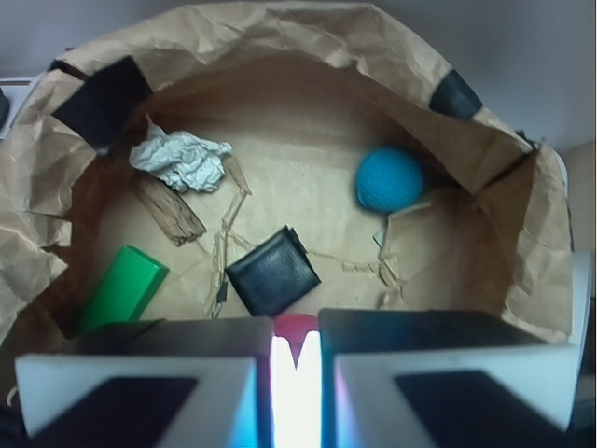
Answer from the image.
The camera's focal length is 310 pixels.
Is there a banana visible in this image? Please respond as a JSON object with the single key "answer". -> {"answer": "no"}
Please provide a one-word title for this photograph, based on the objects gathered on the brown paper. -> Assortment
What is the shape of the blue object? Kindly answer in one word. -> Spherical
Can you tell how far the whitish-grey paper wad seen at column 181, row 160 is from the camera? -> 17.8 centimeters.
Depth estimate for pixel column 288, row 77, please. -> Somewhere near 17.4 centimeters.
